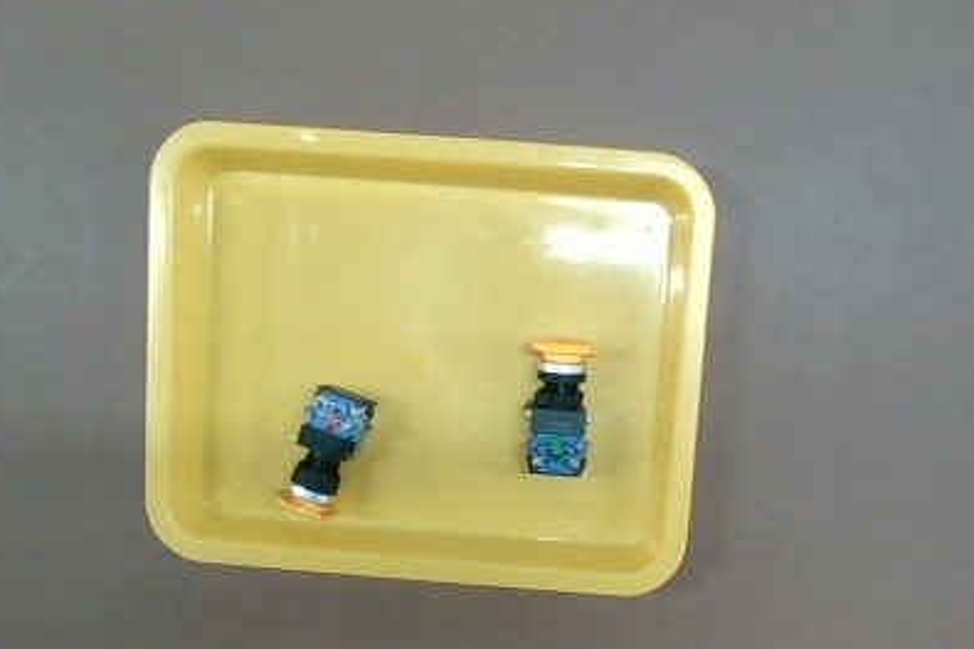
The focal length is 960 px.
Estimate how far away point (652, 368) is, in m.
0.589
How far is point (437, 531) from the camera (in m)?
0.607
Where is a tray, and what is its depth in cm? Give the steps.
Pixel: (390, 267)
Endpoints: (149, 338), (698, 377)
Size in the image = √((698 - 149)² + (377 - 338)²) = 550 px
Actual size ≈ 33.0 cm
Depth = focal length · actual size / size in the image = 960 · 33.0 / 550 = 57.6 cm
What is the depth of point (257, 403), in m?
0.600
